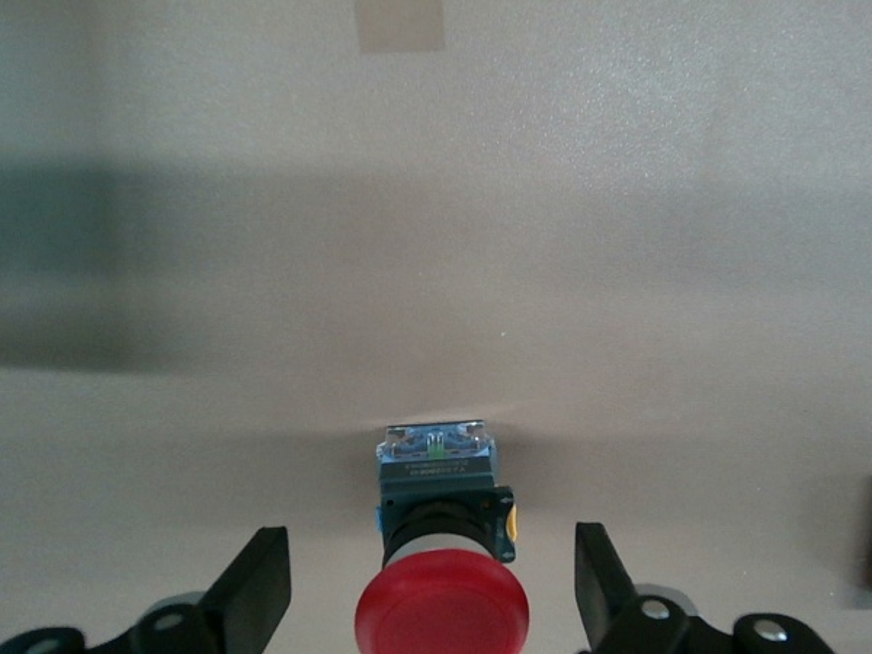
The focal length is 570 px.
[request] Check whether the red button sits less than 2 centimetres away from the jaw tips.
[reply] no
